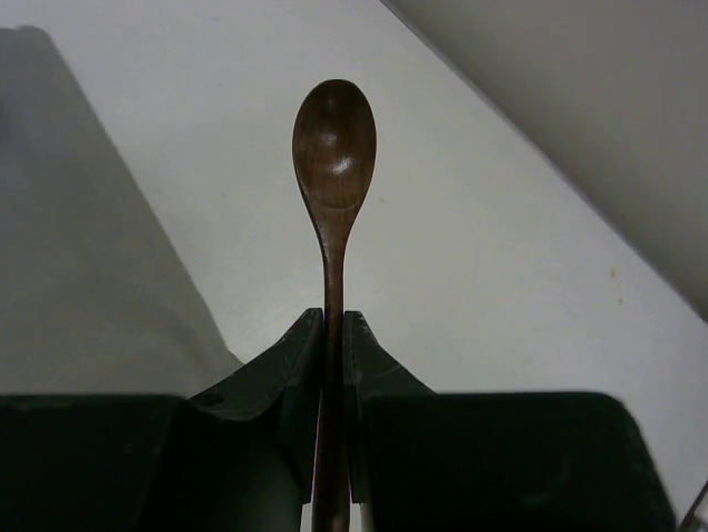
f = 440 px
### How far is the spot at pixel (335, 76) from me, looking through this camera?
About 0.415 m.

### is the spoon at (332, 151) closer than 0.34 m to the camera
Yes.

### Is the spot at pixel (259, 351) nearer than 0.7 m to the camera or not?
Yes.

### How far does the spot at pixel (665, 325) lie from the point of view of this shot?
About 0.367 m.

